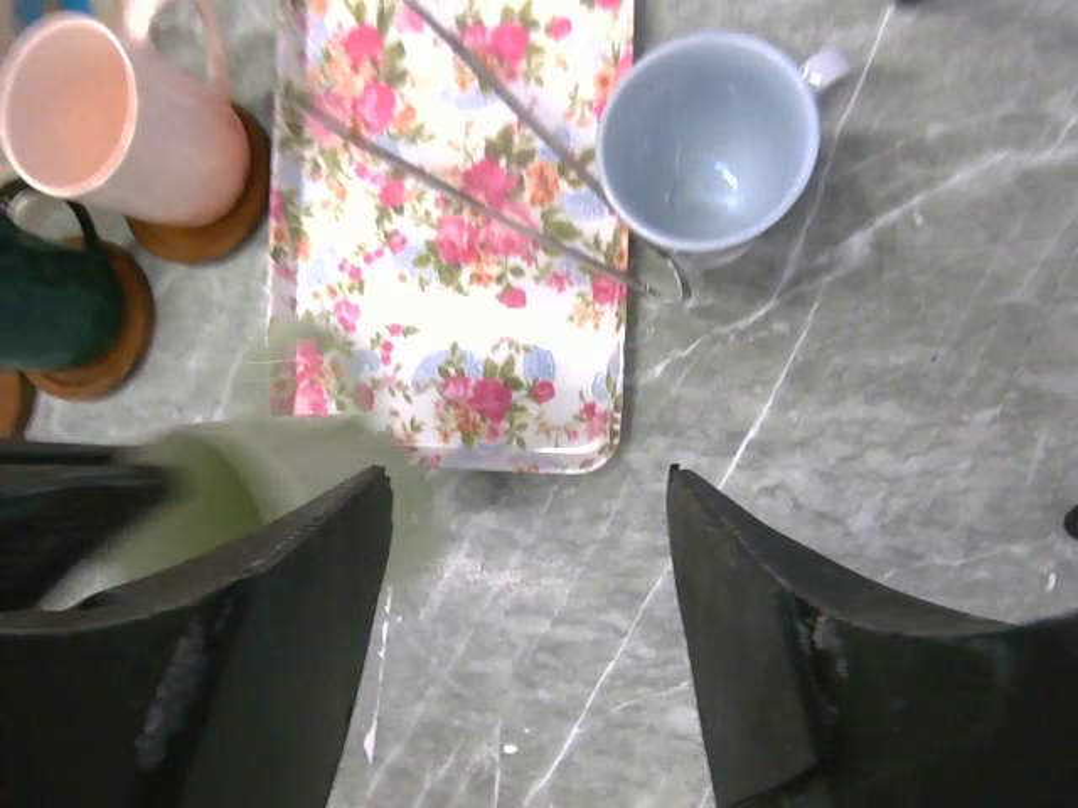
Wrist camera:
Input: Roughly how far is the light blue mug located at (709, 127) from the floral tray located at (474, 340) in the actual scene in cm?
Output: 16.6 centimeters.
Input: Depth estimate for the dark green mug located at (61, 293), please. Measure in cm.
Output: 38.3 centimeters.
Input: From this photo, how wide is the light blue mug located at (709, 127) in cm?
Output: 8.5 centimeters.
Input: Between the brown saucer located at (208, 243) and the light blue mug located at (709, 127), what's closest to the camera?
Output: The light blue mug.
